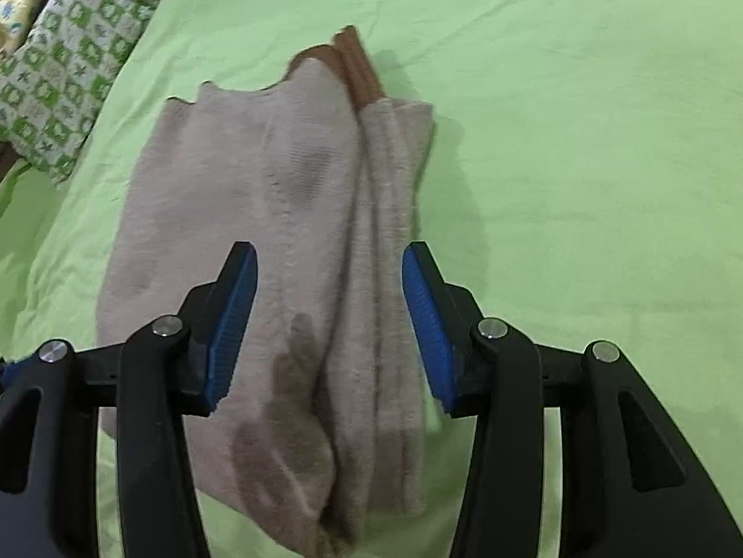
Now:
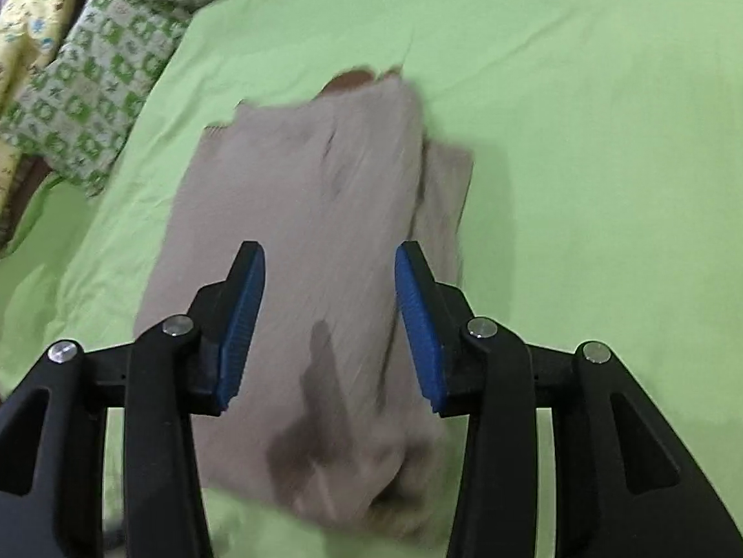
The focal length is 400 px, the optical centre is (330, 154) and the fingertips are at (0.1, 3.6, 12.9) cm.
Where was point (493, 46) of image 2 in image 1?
[456, 16]
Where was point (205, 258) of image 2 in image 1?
[165, 236]
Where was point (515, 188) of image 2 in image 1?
[476, 151]
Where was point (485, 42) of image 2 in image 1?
[449, 12]
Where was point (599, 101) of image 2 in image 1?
[560, 67]
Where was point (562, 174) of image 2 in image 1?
[522, 136]
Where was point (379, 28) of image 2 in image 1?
[346, 2]
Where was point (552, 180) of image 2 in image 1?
[513, 143]
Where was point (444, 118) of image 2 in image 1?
[405, 84]
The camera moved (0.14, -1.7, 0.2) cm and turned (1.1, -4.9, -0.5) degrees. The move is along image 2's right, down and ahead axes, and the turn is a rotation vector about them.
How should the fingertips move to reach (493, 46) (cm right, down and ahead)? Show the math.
In image 1: (456, 16)
Lens distortion: too large to triangulate
Depth by eye ≈ 24.3 cm
Right of the camera ≈ 10.8 cm
Down from the camera ≈ -7.2 cm
From the fingertips = (right, down, depth) - fingertips = (10.8, -7.2, 24.3) - (0.1, 3.6, 12.9) = (10.7, -10.8, 11.4) cm
Would closing now pinch that exact spot? no
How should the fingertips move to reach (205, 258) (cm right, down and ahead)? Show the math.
In image 1: (165, 236)
Lens distortion: too large to triangulate
Depth by eye ≈ 24.7 cm
Right of the camera ≈ -8.2 cm
Down from the camera ≈ 6.8 cm
From the fingertips = (right, down, depth) - fingertips = (-8.2, 6.8, 24.7) - (0.1, 3.6, 12.9) = (-8.3, 3.2, 11.8) cm
Would closing now pinch that exact spot? no
